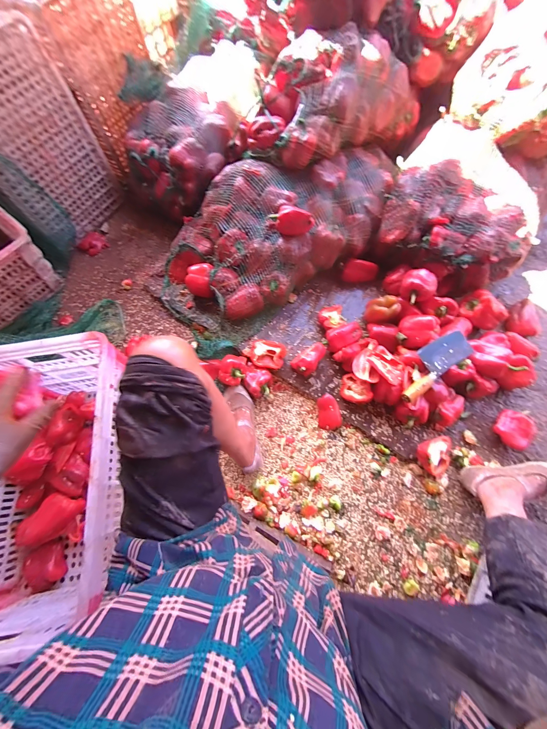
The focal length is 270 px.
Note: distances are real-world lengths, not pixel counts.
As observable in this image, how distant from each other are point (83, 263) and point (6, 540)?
0.891 m

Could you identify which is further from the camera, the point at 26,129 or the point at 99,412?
the point at 26,129

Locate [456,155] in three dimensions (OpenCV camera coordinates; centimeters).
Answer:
(55.0, -62.7, 82.1)

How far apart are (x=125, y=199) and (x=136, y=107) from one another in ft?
1.084

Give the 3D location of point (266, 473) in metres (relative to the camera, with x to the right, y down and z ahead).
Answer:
(-0.018, 0.294, 0.738)

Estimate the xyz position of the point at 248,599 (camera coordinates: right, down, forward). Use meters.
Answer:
(-0.024, 0.231, 0.269)

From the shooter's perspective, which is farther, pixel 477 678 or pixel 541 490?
pixel 541 490

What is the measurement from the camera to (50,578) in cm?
62.5

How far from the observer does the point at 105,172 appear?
1037mm

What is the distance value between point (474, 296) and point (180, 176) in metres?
1.006

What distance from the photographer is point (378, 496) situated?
0.719m

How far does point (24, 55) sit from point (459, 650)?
4.968 feet

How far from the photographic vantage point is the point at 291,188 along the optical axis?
2.707ft

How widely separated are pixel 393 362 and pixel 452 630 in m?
0.529

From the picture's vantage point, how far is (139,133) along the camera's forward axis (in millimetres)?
949

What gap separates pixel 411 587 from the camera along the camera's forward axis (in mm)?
641

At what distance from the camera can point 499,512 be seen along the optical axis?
584 mm

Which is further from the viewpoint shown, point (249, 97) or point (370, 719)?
point (249, 97)

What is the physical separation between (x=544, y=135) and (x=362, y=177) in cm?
48.5

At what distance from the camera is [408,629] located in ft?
1.204

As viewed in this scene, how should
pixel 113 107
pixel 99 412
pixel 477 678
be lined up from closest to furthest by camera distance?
1. pixel 477 678
2. pixel 99 412
3. pixel 113 107

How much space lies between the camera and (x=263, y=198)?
2.673 ft

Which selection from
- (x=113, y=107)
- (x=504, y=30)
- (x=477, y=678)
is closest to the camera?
(x=477, y=678)
